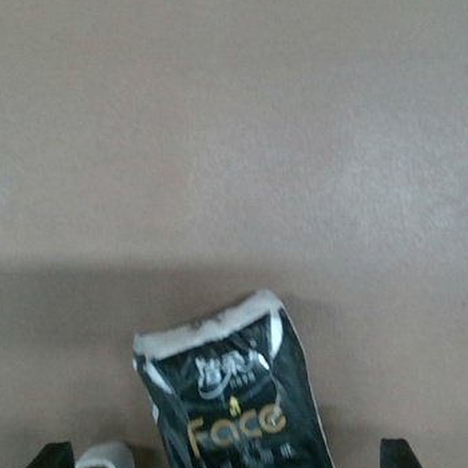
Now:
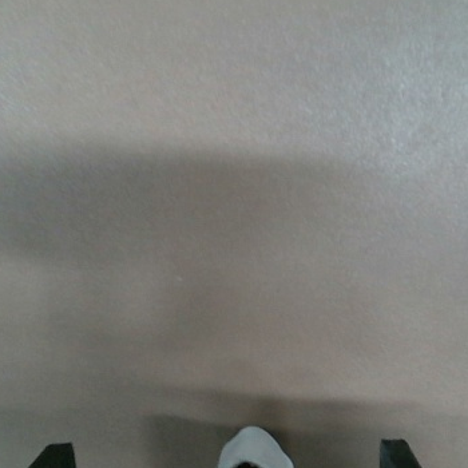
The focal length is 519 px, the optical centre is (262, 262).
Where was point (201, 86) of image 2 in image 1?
[35, 179]
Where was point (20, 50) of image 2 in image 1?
out of view
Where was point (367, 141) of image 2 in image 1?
[169, 211]
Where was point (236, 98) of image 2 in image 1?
[63, 186]
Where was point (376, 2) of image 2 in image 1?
[164, 106]
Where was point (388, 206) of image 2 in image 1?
[192, 261]
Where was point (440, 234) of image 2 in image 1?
[237, 280]
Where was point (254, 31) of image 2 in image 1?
[74, 135]
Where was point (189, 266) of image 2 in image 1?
[36, 325]
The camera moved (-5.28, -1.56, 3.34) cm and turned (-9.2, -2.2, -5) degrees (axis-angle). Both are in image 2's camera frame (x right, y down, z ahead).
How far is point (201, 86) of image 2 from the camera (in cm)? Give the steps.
In image 1: (35, 179)
Lens distortion: small
Corrected for the turn = (35, 179) rotated by (9.2, 2.2, 5) degrees = (61, 73)
Parallax in x = 61 - 201 = -140 px
Pixels from centre = 61 - 262 = -201 px
Depth = (focal length * move right - pixels from centre * move ahead) / parallax = (519 * (-5.28) - (-201) * 3.34) / (-140) = (-2740.32 - (-671.34)) / (-140) = -2068.98 / (-140) = 14.8 cm
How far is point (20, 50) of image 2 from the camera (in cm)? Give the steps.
In image 1: out of view, so can't triangulate
Depth by eye ~ 14.8 cm
